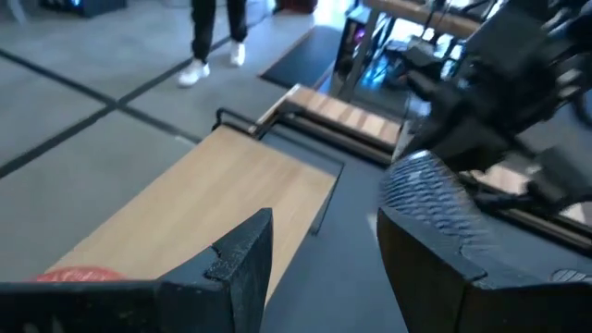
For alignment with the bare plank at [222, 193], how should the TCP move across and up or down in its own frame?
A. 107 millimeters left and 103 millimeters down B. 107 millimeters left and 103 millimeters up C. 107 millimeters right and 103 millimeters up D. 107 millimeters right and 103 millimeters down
A
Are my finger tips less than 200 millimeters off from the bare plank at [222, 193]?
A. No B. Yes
A
